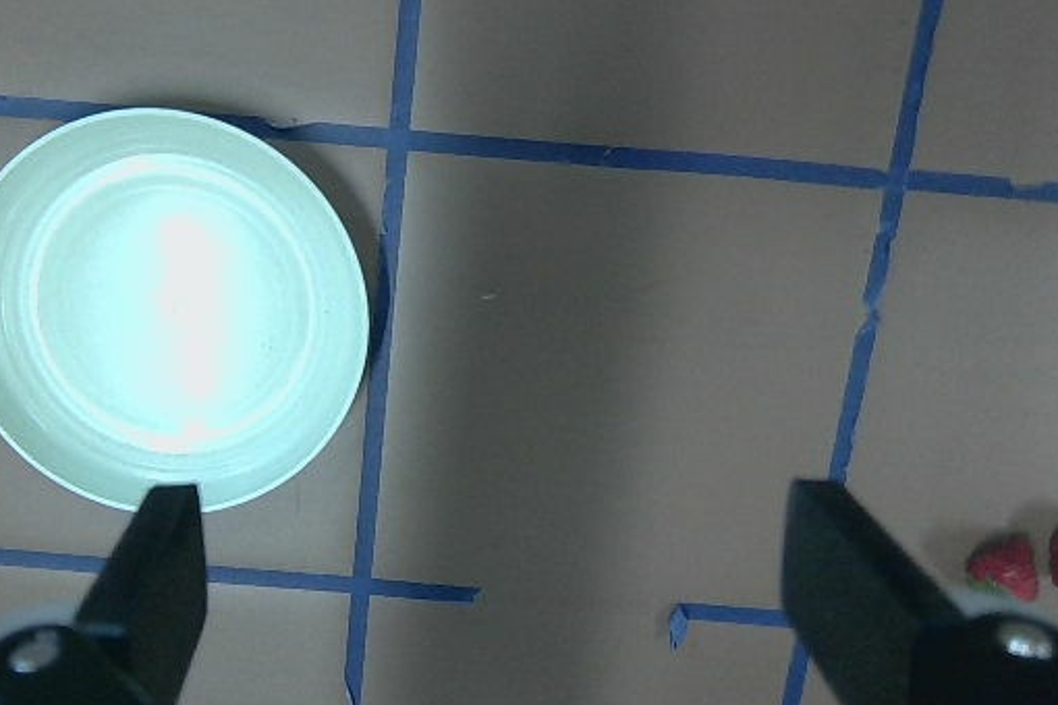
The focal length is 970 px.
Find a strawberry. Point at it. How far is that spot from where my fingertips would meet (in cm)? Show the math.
Where the fingertips would meet: at (491, 511), depth ≈ 15.9 cm
Strawberry: at (1000, 565), depth ≈ 49.1 cm
Ahead = object depth - fingertip depth = 49.1 - 15.9 = 33.2 cm
Right of the fingertips ≈ 28.3 cm
Down from the fingertips ≈ 10.8 cm
Total distance = sqrt(ahead^2 + right^2 + down^2) = sqrt(33.2^2 + 28.3^2 + 10.8^2) = 44.9 cm
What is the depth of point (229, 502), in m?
0.473
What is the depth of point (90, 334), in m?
0.475
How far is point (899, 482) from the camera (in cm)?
49.6
